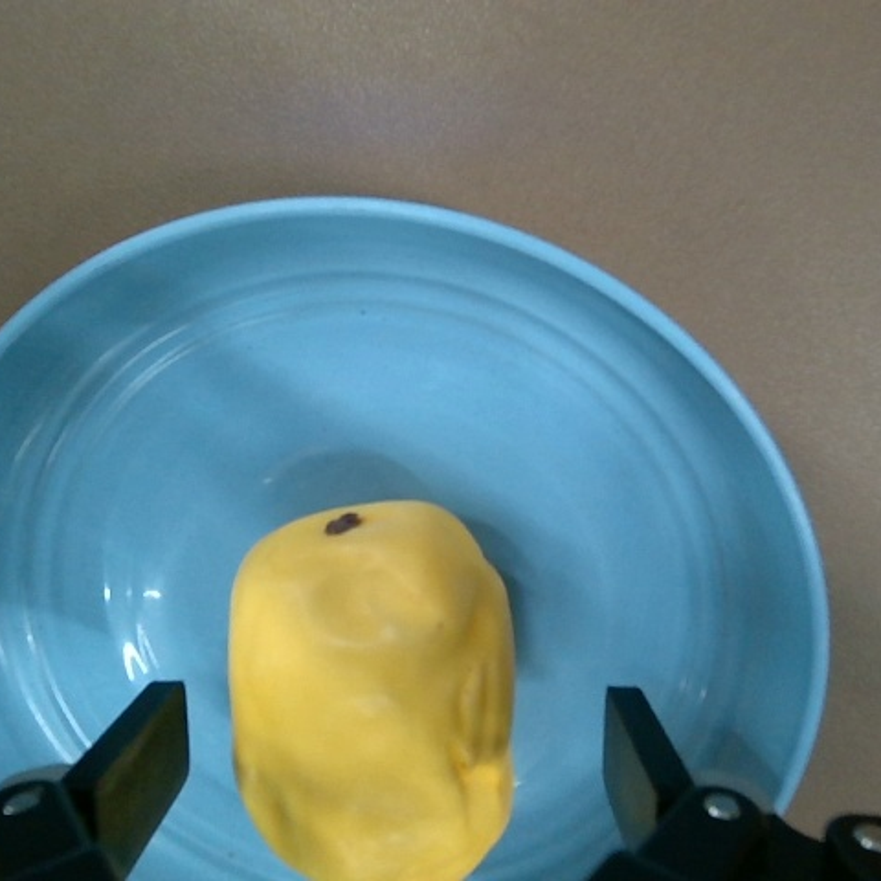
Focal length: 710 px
tool tip to the plate at [257, 366] - 8cm
